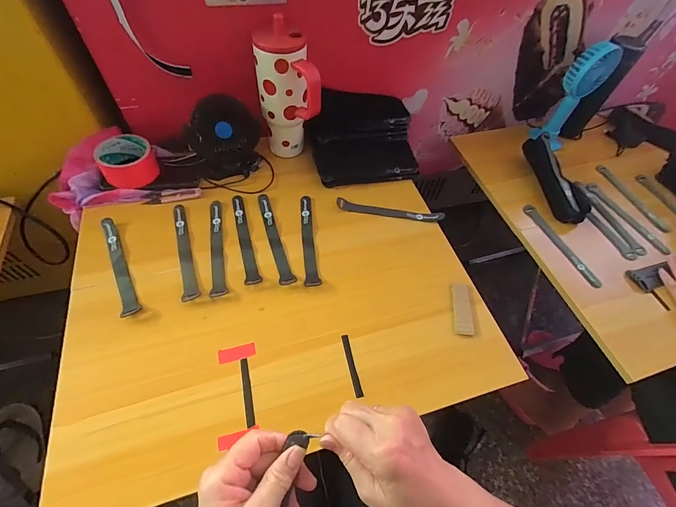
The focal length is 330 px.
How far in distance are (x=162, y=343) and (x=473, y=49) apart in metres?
0.774

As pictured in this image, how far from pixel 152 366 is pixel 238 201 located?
299mm

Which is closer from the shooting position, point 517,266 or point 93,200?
point 93,200

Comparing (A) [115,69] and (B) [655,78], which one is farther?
(B) [655,78]

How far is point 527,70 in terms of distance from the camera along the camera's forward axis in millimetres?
745

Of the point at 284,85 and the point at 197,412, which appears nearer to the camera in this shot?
the point at 197,412

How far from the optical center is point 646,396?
695 mm

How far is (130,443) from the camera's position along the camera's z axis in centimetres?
38.9

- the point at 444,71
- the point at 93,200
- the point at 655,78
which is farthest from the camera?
the point at 655,78

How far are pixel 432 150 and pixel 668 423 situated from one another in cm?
76.7

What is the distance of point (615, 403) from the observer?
716 mm

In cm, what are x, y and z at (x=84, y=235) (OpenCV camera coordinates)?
(-41.3, -2.9, 54.1)

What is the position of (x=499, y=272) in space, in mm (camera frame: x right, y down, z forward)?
(612, 73, 1262)

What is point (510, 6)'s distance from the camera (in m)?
0.615

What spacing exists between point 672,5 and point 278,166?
870 mm

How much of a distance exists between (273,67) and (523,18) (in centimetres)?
50.4

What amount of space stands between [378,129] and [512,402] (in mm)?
907

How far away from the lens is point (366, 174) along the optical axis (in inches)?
26.00

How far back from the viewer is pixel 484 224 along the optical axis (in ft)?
4.222

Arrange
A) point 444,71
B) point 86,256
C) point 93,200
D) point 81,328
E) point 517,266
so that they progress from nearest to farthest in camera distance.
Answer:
point 81,328, point 86,256, point 93,200, point 444,71, point 517,266

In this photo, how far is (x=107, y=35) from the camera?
1.704ft

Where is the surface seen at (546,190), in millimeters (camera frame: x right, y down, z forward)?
(431, -130, 685)

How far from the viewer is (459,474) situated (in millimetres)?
297
